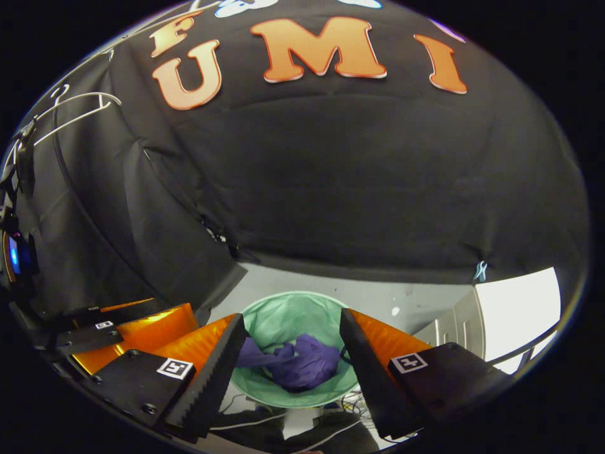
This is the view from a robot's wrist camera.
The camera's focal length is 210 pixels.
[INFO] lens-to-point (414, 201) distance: 663 millimetres
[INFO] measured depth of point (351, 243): 881 millimetres
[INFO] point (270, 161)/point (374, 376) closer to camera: Point (374, 376)
